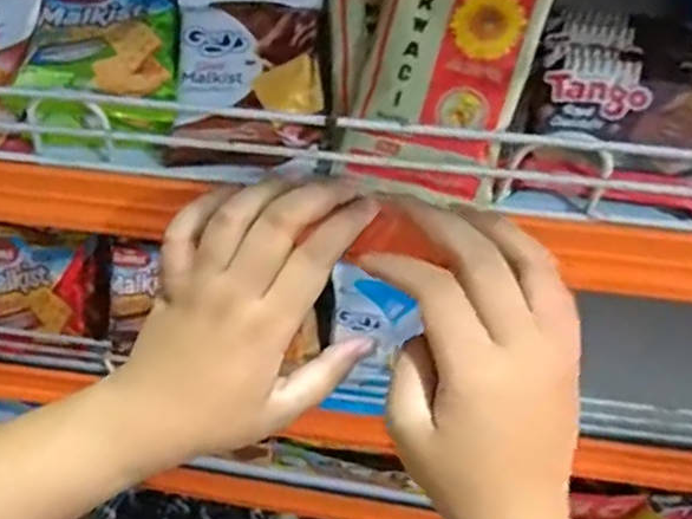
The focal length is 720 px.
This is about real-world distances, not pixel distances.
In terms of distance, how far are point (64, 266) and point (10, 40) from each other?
16.8 cm

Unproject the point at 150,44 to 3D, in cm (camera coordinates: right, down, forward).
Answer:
(-10.4, -11.1, 37.7)

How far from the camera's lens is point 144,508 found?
0.835m

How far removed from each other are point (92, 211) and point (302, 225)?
0.425ft

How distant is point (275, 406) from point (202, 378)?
39mm

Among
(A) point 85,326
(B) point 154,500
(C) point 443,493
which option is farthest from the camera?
(B) point 154,500

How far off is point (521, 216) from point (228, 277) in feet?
0.477

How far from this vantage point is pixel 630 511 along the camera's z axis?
2.122ft

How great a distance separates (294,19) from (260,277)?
144mm

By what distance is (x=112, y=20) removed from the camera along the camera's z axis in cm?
39.0

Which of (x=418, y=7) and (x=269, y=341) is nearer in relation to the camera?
(x=269, y=341)

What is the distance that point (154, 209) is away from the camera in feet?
1.251

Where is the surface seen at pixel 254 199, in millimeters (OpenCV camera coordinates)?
(-45, -27, 339)

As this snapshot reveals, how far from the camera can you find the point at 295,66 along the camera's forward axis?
1.239 feet

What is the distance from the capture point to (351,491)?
69.9 cm

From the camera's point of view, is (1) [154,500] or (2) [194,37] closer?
(2) [194,37]

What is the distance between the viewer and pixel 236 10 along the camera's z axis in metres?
0.396

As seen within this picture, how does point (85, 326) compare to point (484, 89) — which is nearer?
point (484, 89)

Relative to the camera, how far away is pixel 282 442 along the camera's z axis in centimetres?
66.5

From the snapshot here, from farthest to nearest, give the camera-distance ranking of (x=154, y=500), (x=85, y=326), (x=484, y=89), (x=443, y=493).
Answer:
(x=154, y=500) → (x=85, y=326) → (x=484, y=89) → (x=443, y=493)

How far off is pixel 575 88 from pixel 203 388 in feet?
0.728

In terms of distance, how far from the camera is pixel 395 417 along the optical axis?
0.327 meters

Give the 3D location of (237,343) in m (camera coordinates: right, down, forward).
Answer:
(-0.051, 0.039, 0.327)
